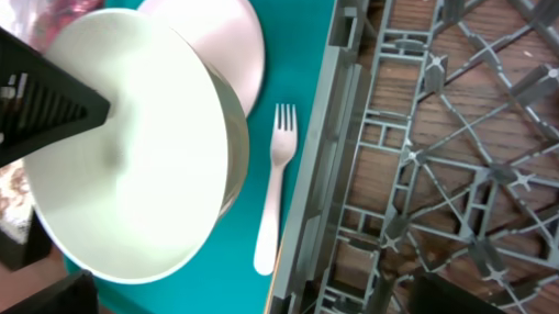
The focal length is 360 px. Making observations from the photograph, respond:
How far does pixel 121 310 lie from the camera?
0.393 m

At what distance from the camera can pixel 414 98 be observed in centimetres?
27.2

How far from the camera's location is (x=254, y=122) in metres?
0.340

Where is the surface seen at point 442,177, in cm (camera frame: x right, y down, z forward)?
(11.9, 1.5, 27.0)

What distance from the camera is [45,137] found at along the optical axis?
0.161 m

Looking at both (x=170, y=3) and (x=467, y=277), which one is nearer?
(x=467, y=277)

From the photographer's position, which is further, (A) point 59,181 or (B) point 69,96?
(A) point 59,181

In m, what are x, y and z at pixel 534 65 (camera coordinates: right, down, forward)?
(0.172, -0.062, 0.253)

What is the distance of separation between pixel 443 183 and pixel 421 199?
0.76 inches

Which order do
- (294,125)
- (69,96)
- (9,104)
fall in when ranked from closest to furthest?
(9,104), (69,96), (294,125)

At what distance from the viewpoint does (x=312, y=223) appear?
9.65 inches

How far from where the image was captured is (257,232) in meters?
0.337

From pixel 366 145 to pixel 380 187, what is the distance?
0.036 meters

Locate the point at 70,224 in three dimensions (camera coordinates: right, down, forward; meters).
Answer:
(-0.111, 0.036, 0.181)

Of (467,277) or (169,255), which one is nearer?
(169,255)

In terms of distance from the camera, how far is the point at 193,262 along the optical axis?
1.200 feet

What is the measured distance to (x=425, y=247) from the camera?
27.5 cm

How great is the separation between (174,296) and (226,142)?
292mm

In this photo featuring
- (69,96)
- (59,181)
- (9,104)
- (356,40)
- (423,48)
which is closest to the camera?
(9,104)

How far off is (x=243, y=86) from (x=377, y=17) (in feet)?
0.425

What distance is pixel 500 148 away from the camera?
0.257 meters

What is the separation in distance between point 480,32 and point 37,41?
1.486 ft
